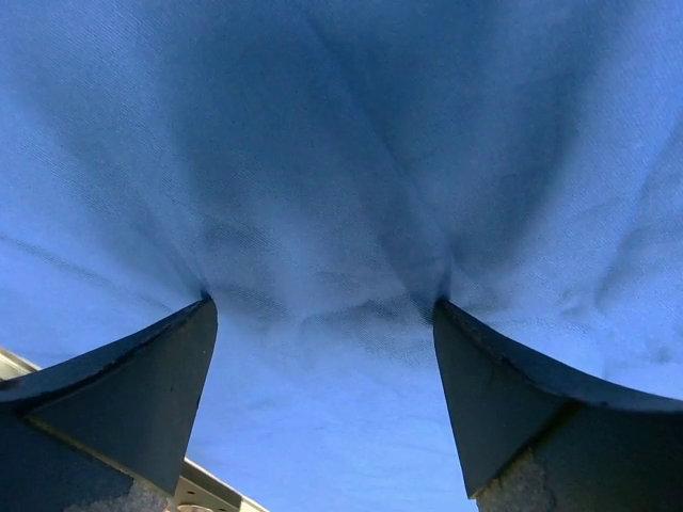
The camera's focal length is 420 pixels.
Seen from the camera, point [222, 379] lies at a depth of 20 cm.
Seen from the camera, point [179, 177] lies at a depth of 12 cm.
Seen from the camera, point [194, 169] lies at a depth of 12 cm.
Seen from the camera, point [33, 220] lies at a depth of 14 cm.
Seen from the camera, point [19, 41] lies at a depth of 10 cm.
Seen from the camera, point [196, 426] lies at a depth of 24 cm.
